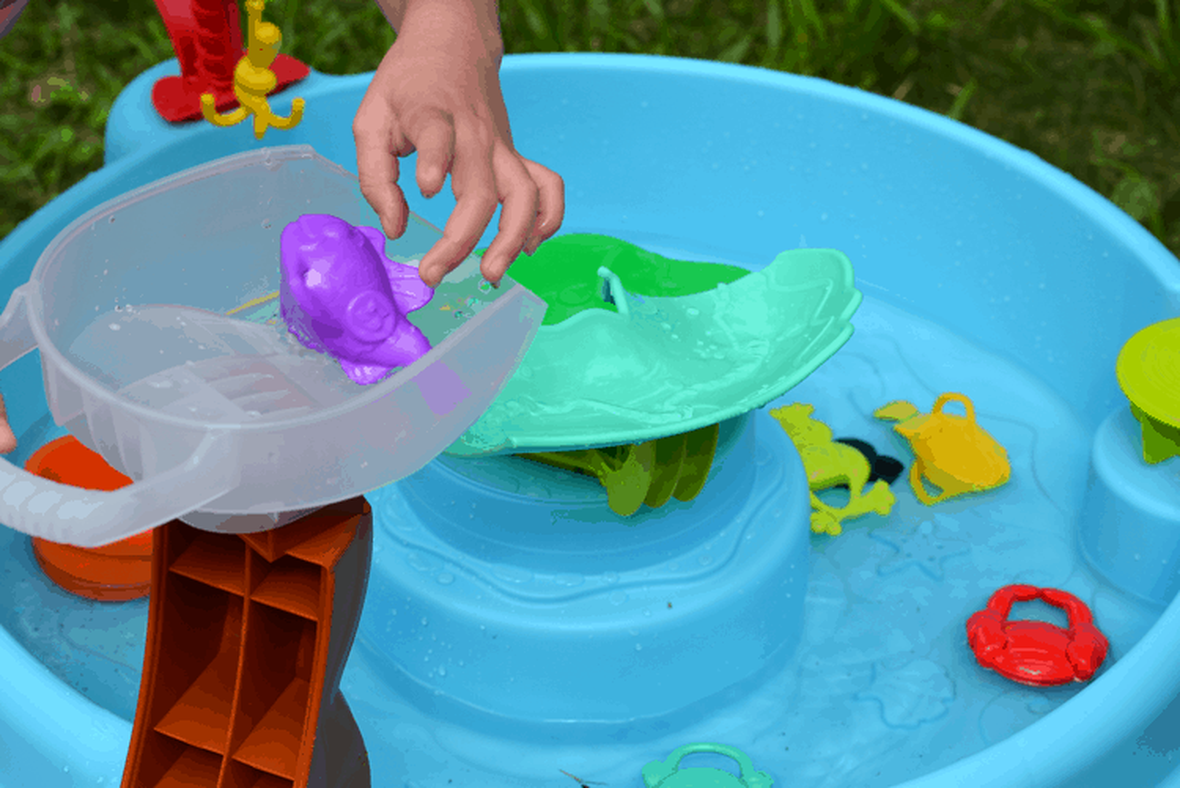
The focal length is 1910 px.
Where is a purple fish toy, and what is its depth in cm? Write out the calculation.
Location: (350, 296)
Endpoints: (291, 222), (405, 365)
Span in the image = sqrt((405 - 291)^2 + (365 - 222)^2) = 183 px
Real span ≈ 7.3 cm
Distance = focal length * real span / span in the image = 1910 * 7.3 / 183 = 76.2 cm
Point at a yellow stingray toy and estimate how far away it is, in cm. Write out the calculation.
Location: (947, 449)
Endpoints: (886, 405), (999, 485)
Span in the image = sqrt((999 - 886)^2 + (485 - 405)^2) = 138 px
Real span ≈ 7.3 cm
Distance = focal length * real span / span in the image = 1910 * 7.3 / 138 = 101.0 cm
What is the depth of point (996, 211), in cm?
107.2
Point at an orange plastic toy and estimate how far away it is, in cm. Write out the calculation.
Location: (96, 562)
Endpoints: (57, 439), (115, 601)
Span in the image = sqrt((115 - 57)^2 + (601 - 439)^2) = 172 px
Real span ≈ 8.5 cm
Distance = focal length * real span / span in the image = 1910 * 8.5 / 172 = 94.4 cm
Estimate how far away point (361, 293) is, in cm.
75.6
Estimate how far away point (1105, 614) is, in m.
0.934
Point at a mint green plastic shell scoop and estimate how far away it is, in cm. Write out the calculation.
Location: (667, 356)
Endpoints: (447, 450), (859, 293)
Span in the image = sqrt((859 - 447)^2 + (450 - 293)^2) = 441 px
Real span ≈ 19.9 cm
Distance = focal length * real span / span in the image = 1910 * 19.9 / 441 = 86.2 cm
